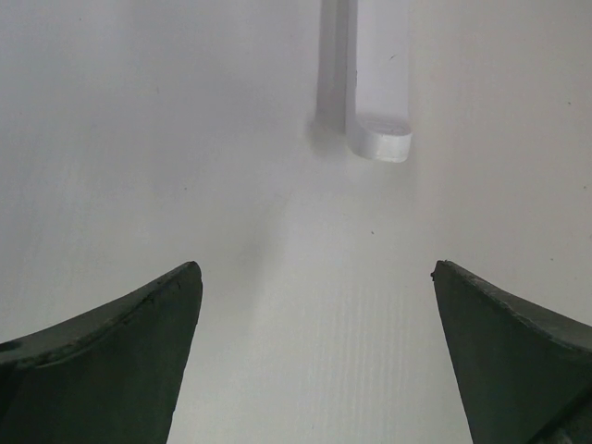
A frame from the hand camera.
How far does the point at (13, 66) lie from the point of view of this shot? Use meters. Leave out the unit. 0.207
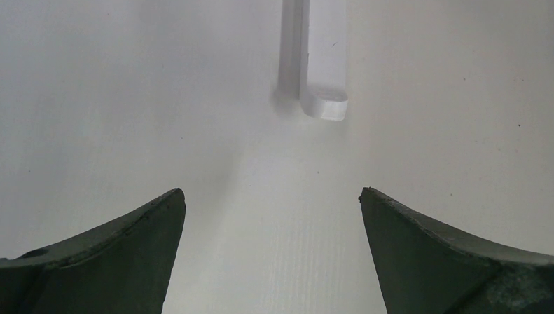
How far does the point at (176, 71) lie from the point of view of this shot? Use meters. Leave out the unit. 0.218
